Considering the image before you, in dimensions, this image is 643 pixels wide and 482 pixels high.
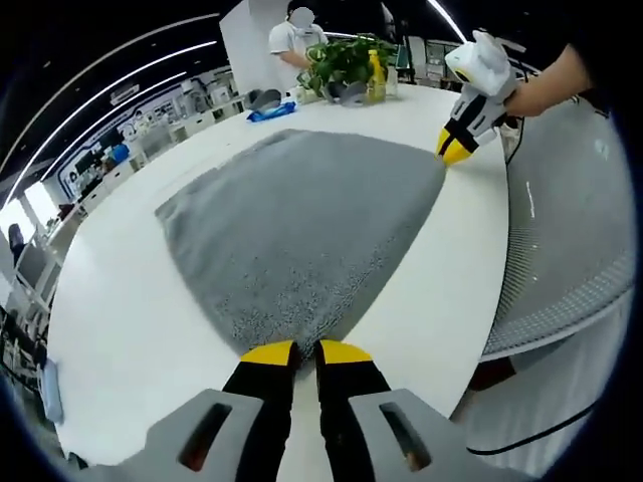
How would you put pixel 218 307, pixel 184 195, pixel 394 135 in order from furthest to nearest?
pixel 394 135 → pixel 184 195 → pixel 218 307

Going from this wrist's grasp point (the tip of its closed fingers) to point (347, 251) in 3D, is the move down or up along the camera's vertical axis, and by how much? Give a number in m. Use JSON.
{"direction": "up", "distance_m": 0.045}

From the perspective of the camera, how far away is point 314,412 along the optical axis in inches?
3.61

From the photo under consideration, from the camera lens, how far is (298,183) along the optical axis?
0.25 meters

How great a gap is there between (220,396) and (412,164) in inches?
11.91

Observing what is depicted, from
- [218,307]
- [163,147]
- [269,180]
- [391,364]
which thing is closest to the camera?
[391,364]

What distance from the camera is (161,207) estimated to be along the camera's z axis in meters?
0.30

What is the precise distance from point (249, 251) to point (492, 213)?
0.834 ft

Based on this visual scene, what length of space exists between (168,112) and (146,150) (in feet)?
13.93

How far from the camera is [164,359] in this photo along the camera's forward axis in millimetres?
120

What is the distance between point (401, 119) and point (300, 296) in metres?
0.49

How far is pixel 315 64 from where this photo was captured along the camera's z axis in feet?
1.91

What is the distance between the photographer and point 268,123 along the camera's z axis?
575 millimetres

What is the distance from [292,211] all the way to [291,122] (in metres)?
0.44

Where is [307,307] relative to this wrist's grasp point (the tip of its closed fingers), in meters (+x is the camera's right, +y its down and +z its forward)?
(-0.002, -0.009, 0.013)

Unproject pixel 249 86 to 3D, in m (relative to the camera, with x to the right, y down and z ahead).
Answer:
(-1.101, -2.653, 2.724)

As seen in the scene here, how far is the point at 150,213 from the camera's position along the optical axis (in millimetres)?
305

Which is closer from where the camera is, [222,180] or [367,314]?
[367,314]

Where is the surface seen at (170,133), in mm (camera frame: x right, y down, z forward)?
(-1784, -1377, 1898)

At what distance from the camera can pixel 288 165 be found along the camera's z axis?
29.5 centimetres

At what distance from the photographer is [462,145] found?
0.675 feet

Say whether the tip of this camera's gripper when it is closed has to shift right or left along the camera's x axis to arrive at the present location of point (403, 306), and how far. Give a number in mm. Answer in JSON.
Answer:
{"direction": "right", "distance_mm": 61}

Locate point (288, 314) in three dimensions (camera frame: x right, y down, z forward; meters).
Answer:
(-0.018, 0.046, 0.136)

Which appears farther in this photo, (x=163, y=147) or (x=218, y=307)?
(x=163, y=147)

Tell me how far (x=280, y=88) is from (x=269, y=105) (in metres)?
2.71

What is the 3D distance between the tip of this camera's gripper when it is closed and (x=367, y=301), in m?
0.04
